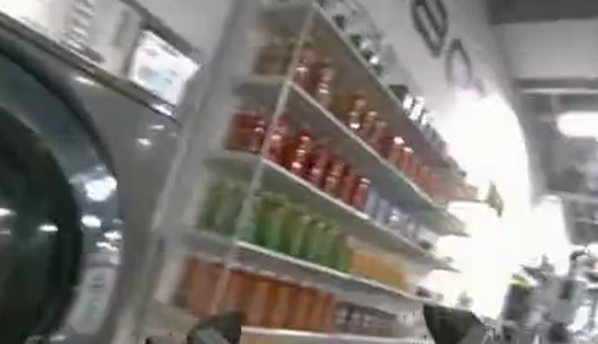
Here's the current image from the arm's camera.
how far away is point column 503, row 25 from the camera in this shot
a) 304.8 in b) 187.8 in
b) 187.8 in
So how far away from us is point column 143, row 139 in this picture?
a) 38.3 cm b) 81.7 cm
b) 81.7 cm
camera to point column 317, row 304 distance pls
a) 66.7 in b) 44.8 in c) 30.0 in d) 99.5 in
d) 99.5 in
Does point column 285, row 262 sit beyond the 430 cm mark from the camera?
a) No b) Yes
a) No
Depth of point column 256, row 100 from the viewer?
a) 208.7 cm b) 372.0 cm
a) 208.7 cm
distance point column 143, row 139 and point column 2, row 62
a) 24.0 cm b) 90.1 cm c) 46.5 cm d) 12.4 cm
a) 24.0 cm
